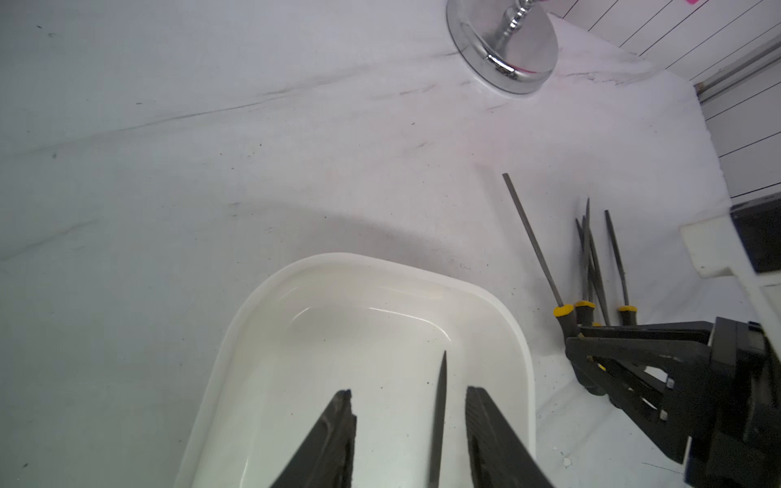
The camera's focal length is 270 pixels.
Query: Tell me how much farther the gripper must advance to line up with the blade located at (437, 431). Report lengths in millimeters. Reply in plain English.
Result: The approach-axis offset between the TCP and the blade located at (437, 431) is 57 mm.
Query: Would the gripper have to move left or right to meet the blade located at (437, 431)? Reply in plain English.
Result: The blade located at (437, 431) lies to the gripper's right.
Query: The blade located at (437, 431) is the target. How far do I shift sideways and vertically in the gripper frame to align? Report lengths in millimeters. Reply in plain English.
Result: Aligning the claw with the blade located at (437, 431) in the gripper's frame takes 26 mm right and 114 mm down.
